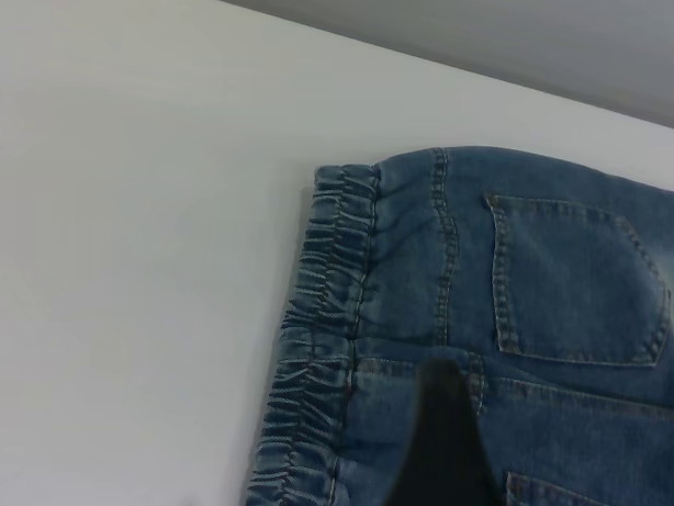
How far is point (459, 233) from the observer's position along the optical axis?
0.437 meters

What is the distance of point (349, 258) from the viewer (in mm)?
402

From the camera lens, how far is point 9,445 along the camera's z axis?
1.074 feet

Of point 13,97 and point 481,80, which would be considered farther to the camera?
point 481,80

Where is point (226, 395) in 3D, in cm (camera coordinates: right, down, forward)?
(-5.9, 7.7, 36.3)

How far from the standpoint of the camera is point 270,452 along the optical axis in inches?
13.47

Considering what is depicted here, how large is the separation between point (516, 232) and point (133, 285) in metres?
0.249

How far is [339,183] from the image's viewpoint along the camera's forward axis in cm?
41.0

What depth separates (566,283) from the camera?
44.9 centimetres

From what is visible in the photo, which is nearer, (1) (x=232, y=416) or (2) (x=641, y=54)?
(1) (x=232, y=416)

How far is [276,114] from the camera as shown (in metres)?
0.459

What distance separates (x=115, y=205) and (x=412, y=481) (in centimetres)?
34.6

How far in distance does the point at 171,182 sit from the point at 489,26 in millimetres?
305

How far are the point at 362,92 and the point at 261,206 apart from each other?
0.130m

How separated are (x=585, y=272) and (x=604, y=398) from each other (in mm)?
90

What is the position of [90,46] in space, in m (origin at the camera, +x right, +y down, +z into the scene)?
(-0.160, -0.135, 0.444)

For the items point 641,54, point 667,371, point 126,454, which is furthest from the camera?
point 641,54

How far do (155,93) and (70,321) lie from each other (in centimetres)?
16.2

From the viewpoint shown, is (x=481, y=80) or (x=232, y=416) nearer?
(x=232, y=416)

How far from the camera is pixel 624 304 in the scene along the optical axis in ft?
1.483

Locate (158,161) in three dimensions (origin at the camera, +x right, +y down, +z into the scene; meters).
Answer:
(-0.110, -0.056, 0.418)

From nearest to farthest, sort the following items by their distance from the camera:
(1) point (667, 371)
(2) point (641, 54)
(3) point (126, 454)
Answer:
(3) point (126, 454), (1) point (667, 371), (2) point (641, 54)

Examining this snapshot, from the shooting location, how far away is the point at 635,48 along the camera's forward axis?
1.885ft
